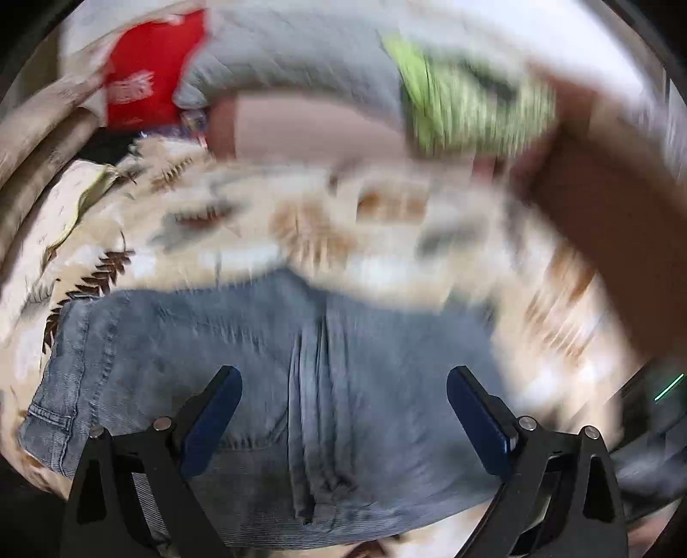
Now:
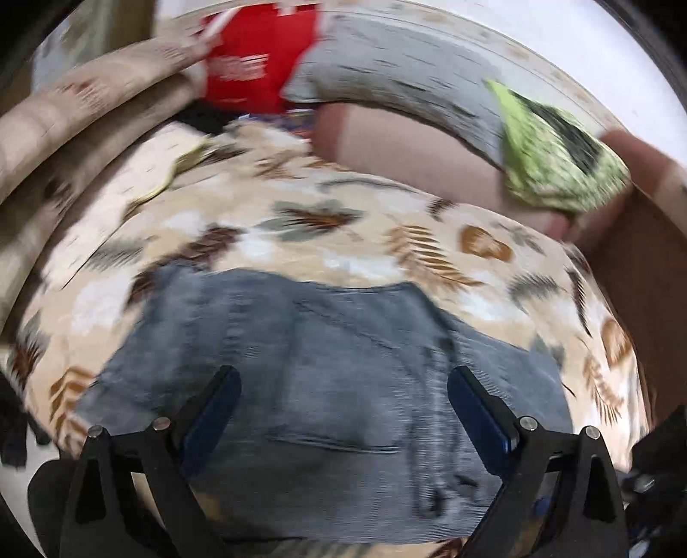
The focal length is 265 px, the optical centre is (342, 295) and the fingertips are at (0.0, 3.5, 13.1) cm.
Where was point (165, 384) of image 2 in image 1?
[68, 407]
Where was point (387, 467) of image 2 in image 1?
[256, 465]
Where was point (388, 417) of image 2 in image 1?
[255, 412]
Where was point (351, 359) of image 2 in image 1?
[213, 358]
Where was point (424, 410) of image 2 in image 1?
[296, 401]
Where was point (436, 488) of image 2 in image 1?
[310, 489]
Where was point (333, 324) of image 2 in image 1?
[193, 326]
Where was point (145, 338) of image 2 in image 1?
[55, 370]
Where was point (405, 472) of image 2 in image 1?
[277, 470]
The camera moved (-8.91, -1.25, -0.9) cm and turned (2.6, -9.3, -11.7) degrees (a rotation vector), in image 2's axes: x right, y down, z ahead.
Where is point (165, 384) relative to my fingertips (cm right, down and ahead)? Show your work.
Same point in image 1: (68, 407)
Lens distortion: too large to triangulate
Estimated depth ≈ 15.3 cm
Right of the camera ≈ -12.8 cm
Down from the camera ≈ 6.5 cm
Offset = (right, down, depth) − fingertips = (-12.8, 6.5, 15.3) − (0.0, 3.5, 13.1) = (-12.8, 3.0, 2.2) cm
If I closed now, would that point be between the fingertips? no
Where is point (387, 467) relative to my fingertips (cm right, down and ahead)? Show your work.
Same point in image 1: (256, 465)
Lens distortion: too large to triangulate
Estimated depth ≈ 16.0 cm
Right of the camera ≈ 3.3 cm
Down from the camera ≈ 12.4 cm
Offset = (right, down, depth) − fingertips = (3.3, 12.4, 16.0) − (0.0, 3.5, 13.1) = (3.3, 8.9, 2.9) cm
If I closed now, would that point be between the fingertips? no
